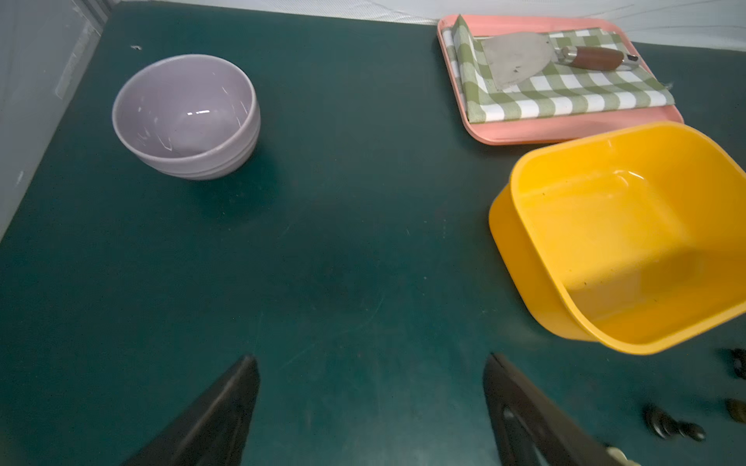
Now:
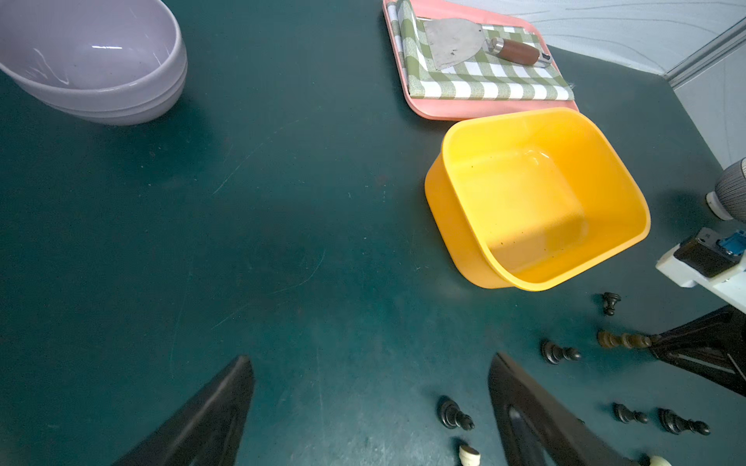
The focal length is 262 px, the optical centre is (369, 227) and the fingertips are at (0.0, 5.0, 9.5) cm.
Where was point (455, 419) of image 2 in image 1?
out of view
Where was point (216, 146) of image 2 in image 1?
[284, 190]
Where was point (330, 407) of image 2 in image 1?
[392, 459]
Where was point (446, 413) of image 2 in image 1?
out of view
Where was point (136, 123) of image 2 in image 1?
[220, 176]
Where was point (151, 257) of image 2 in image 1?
[231, 297]
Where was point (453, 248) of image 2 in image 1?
[524, 289]
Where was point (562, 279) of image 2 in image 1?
[673, 342]
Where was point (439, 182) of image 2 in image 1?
[506, 217]
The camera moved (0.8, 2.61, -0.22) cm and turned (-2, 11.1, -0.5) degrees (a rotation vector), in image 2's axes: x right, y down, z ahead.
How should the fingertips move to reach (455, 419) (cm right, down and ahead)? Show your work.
Same point in image 1: out of view, so can't triangulate
Estimated depth ~ 21.1 cm
Right of the camera ~ 6.9 cm
Down from the camera ~ 14.6 cm
Offset = (right, down, depth) - fingertips = (6.9, 14.6, 21.1) - (0.0, 5.0, 9.5) = (6.9, 9.6, 11.6) cm
Between the fingers? no
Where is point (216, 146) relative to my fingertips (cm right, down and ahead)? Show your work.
Same point in image 1: (284, 190)
Lens distortion: small, but non-square pixels can throw off triangulation
Estimated depth ~ 24.8 cm
Right of the camera ~ -14.5 cm
Down from the camera ~ -7.2 cm
Offset = (right, down, depth) - fingertips = (-14.5, -7.2, 24.8) - (0.0, 5.0, 9.5) = (-14.5, -12.2, 15.3) cm
Between the fingers? no
